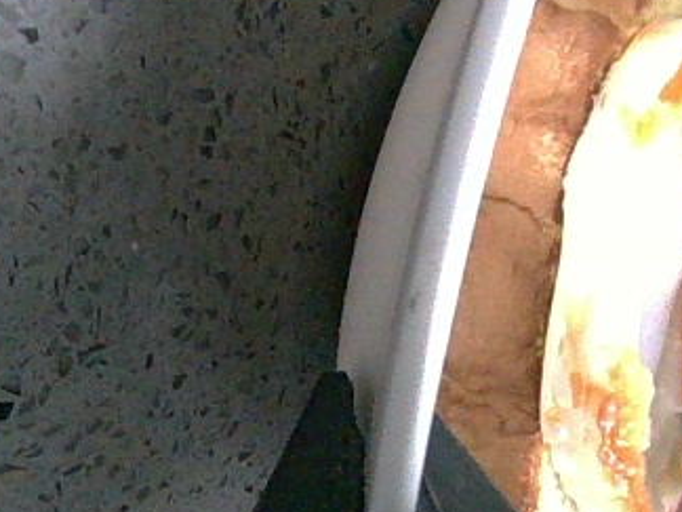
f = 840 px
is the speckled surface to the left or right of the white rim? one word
left

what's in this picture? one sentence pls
A close-up of a white-rimmed dish holding brown, baked-looking food with a pale, glossy piece on the right, on a grey speckled surface with dark gripper tips at the bottom.

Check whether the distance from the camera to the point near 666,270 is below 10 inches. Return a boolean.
True

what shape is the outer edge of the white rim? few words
long, gently curved arc

